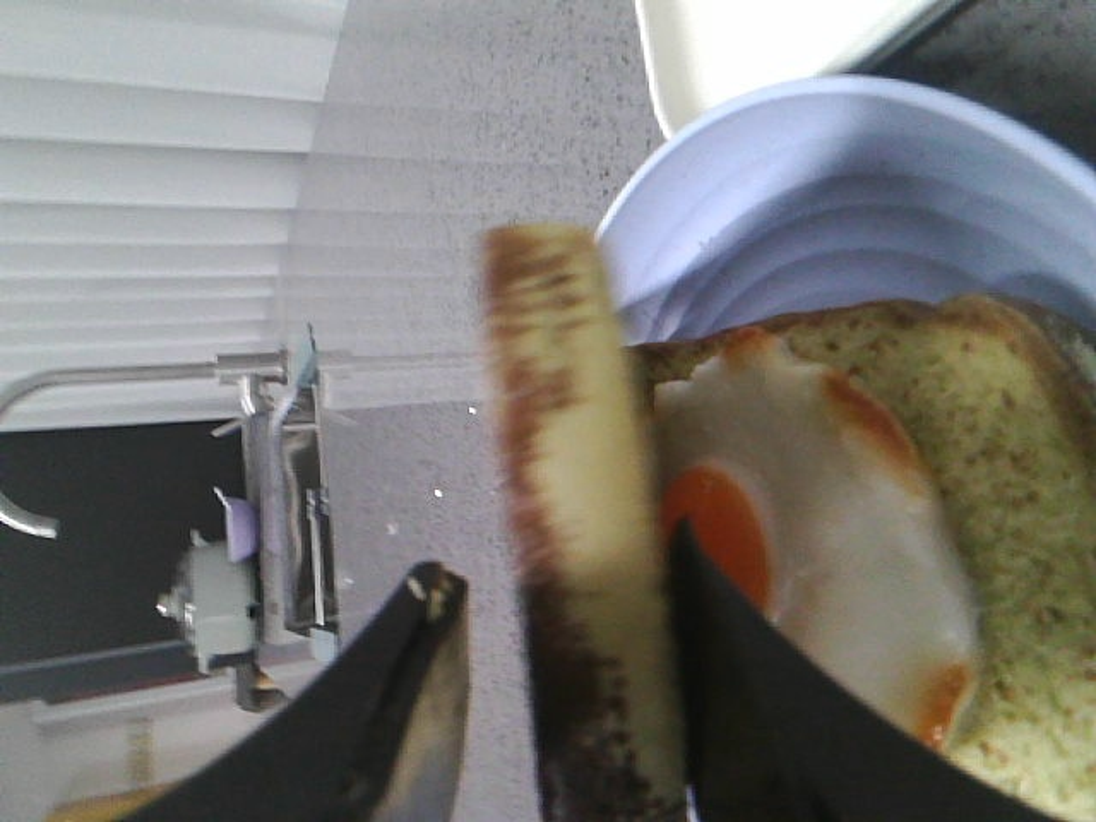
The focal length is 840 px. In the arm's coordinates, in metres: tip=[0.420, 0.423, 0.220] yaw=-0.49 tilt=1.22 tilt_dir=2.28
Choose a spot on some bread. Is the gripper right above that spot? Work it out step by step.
Bread: pixel (983, 377)
Where the gripper would land: (882, 581)
Offset right in the image ≈ 0.012 m
Offset up in the image ≈ 0.033 m
Image right, in the arm's axes = (cos(yaw), sin(yaw)) = (cos(-0.49), sin(-0.49)) = (0.882, -0.471)
Image up, in the arm's axes = (-sin(yaw), cos(yaw)) = (0.471, 0.882)
Move = offset right × image right + offset up × image up = 0.012 × (0.882, -0.471) + 0.033 × (0.471, 0.882) = (0.026, 0.023) m
New position = tip + move = (0.420, 0.423) + (0.026, 0.023) = (0.446, 0.446) m
Distance to move = √(0.026² + 0.023²) = 0.035 m
Lined up (within 0.02 m)? 0.035 ≥ 0.02, so no
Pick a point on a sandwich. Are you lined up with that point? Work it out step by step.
Sandwich: pixel (881, 463)
Where the gripper would land: (882, 581)
Offset right in the image ≈ -0.002 m
Offset up in the image ≈ 0.019 m
Image right, in the arm's axes = (cos(yaw), sin(yaw)) = (cos(-0.49), sin(-0.49)) = (0.882, -0.471)
Image up, in the arm's axes = (-sin(yaw), cos(yaw)) = (0.471, 0.882)
Move = offset right × image right + offset up × image up = -0.002 × (0.882, -0.471) + 0.019 × (0.471, 0.882) = (0.007, 0.018) m
New position = tip + move = (0.420, 0.423) + (0.007, 0.018) = (0.427, 0.441) m
Distance to move = √(0.007² + 0.018²) = 0.019 m
Lined up (within 0.02 m)? 0.019 < 0.02, so yes
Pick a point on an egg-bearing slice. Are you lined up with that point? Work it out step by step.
Egg-bearing slice: pixel (805, 488)
Where the gripper would land: (882, 581)
Offset right in the image ≈ -0.018 m
Offset up in the image ≈ 0.013 m
Image right, in the arm's axes = (cos(yaw), sin(yaw)) = (cos(-0.49), sin(-0.49)) = (0.882, -0.471)
Image up, in the arm's axes = (-sin(yaw), cos(yaw)) = (0.471, 0.882)
Move = offset right × image right + offset up × image up = -0.018 × (0.882, -0.471) + 0.013 × (0.471, 0.882) = (-0.010, 0.020) m
New position = tip + move = (0.420, 0.423) + (-0.010, 0.020) = (0.410, 0.443) m
Distance to move = √((-0.010)² + 0.020²) = 0.022 m
Lined up (within 0.02 m)? 0.022 ≥ 0.02, so no
